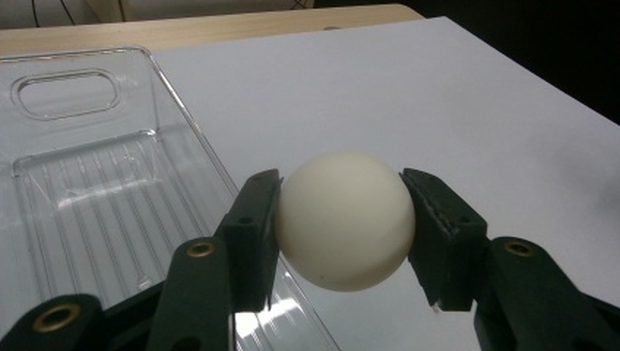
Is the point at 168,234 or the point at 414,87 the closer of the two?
the point at 168,234

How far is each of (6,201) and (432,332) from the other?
28.2 cm

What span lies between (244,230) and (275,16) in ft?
1.582

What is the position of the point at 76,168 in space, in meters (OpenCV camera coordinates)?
(-0.164, -0.005, 0.221)

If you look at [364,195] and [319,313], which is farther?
[319,313]

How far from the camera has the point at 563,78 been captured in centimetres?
75.0

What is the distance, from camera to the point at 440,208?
0.066m

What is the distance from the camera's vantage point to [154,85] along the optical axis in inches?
8.28

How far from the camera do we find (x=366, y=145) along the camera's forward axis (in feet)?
1.011

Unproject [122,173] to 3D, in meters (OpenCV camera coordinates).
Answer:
(-0.135, -0.002, 0.227)

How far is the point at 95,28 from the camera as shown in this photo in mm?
363

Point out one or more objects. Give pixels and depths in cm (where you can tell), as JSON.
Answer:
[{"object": "white ball", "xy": [344, 220], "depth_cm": 6.9}, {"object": "clear plastic bin", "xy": [88, 190]}]

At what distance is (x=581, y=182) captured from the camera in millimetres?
351

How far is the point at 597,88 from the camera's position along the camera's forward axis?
701mm

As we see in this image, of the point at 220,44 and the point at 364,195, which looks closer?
the point at 364,195

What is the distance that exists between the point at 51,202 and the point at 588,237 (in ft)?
1.440

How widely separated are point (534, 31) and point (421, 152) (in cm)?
72.3

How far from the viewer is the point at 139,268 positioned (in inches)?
7.44
